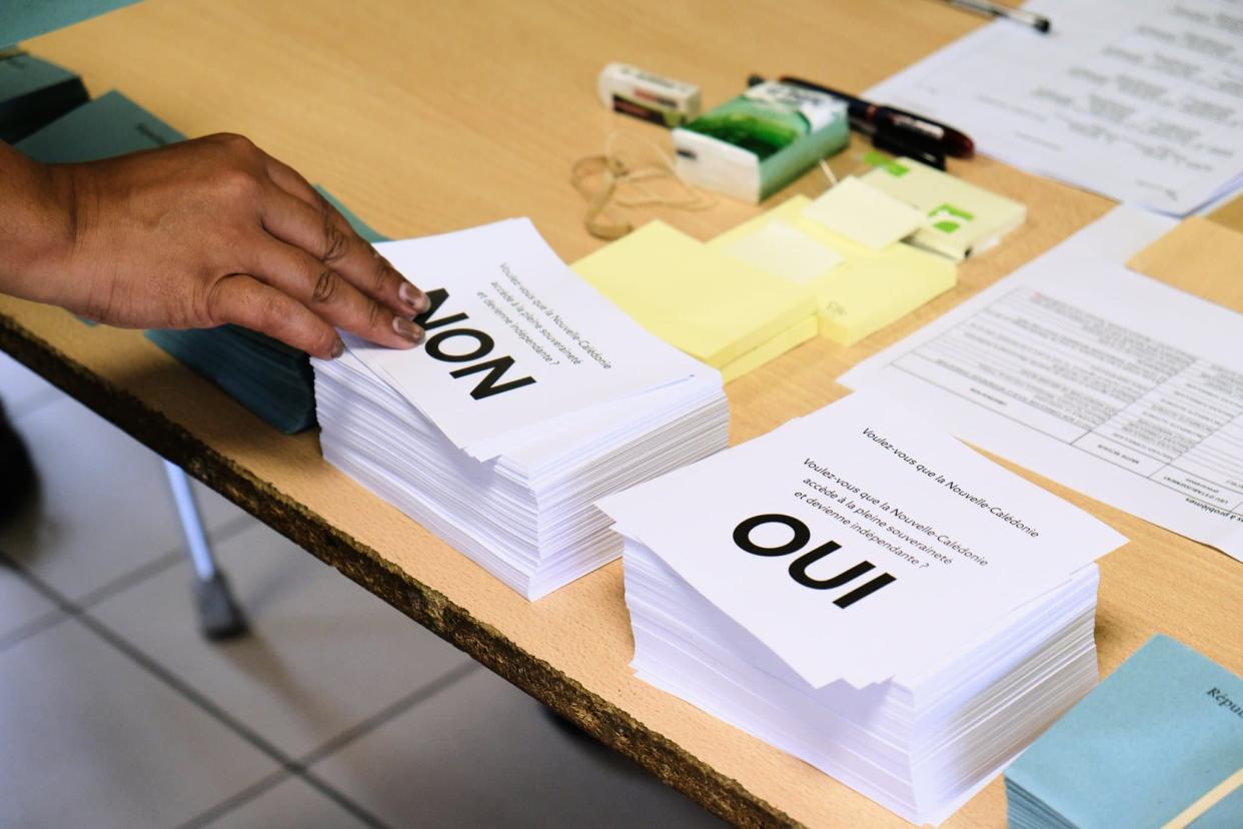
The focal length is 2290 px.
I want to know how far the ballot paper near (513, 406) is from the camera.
~82.0 centimeters
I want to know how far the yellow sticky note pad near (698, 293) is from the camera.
~92.6 centimeters
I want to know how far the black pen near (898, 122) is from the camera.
~104.9 centimeters
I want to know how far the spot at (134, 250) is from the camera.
~84.9 centimeters
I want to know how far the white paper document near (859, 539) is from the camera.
~76.4 centimeters
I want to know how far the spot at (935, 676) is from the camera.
~71.2 centimeters
